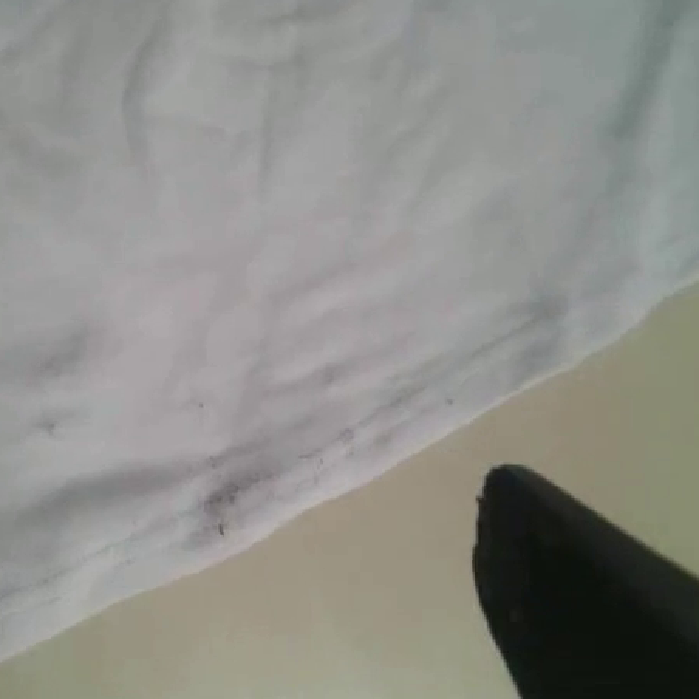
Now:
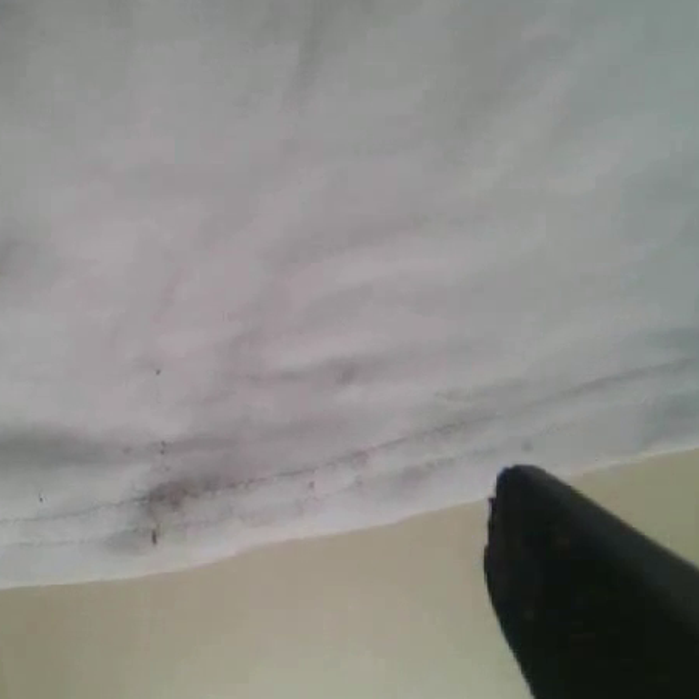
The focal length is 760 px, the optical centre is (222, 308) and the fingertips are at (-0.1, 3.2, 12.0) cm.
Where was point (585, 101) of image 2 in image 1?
[446, 159]
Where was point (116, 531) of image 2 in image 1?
[192, 532]
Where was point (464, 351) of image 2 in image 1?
[399, 344]
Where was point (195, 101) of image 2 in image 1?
[198, 205]
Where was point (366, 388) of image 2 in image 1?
[343, 384]
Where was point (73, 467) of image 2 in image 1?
[153, 493]
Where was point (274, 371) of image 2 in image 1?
[280, 386]
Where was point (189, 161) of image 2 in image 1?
[199, 248]
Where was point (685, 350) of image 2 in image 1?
[529, 314]
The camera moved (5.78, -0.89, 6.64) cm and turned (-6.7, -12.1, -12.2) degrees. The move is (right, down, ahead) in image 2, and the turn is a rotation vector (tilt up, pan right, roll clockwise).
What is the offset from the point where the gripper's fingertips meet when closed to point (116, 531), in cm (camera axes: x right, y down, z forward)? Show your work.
In image 1: (192, 532)
Lens distortion: small
Without the rotation = (192, 532) rotated by (6.7, 12.1, 12.2) degrees = (315, 446)
Parallax in x = 315 - 116 = 199 px
Pixels from centre = 315 - 222 = 93 px
Depth = (focal length * move right - pixels from centre * move ahead) / parallax = (760 * 5.78 - 93 * 6.64) / 199 = (4392.8 - 617.52) / 199 = 3775.28 / 199 = 19.0 cm
Right of the camera = (x - centre x) * depth / focal length = (116 - 222) * 19.0 / 760 = -2.6 cm
Down from the camera = (y - centre y) * depth / focal length = (531 - 308) * 19.0 / 760 = 5.6 cm
From the fingertips = (right, down, depth) - fingertips = (-2.6, 5.6, 19.0) - (-0.1, 3.2, 12.0) = (-2.5, 2.4, 7.0) cm
Between the fingers? no
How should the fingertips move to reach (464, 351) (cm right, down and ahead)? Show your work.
In image 1: (399, 344)
Lens distortion: small
Without the rotation = (399, 344) rotated by (6.7, 12.1, 12.2) degrees = (575, 312)
Parallax in x = 575 - 464 = 111 px
Pixels from centre = 575 - 222 = 353 px
Depth = (focal length * move right - pixels from centre * move ahead) / parallax = (760 * 5.78 - 353 * 6.64) / 111 = (4392.8 - 2343.92) / 111 = 2048.88 / 111 = 18.5 cm
Right of the camera = (x - centre x) * depth / focal length = (464 - 222) * 18.5 / 760 = 5.9 cm
Down from the camera = (y - centre y) * depth / focal length = (351 - 308) * 18.5 / 760 = 1.0 cm
From the fingertips = (right, down, depth) - fingertips = (5.9, 1.0, 18.5) - (-0.1, 3.2, 12.0) = (6.0, -2.2, 6.5) cm
Between the fingers? no
